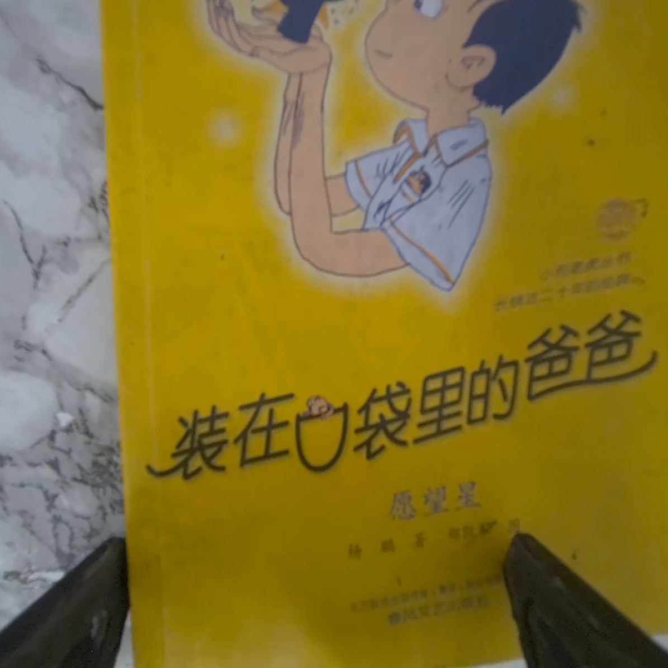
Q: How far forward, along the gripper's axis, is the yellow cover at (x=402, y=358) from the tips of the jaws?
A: 1.5 centimeters
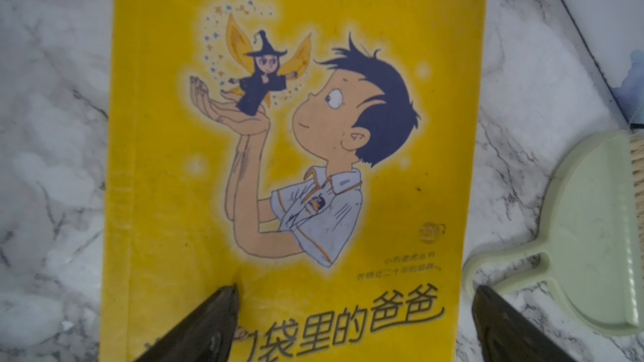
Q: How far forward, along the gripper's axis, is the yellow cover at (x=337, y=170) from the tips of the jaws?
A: 3.0 centimeters
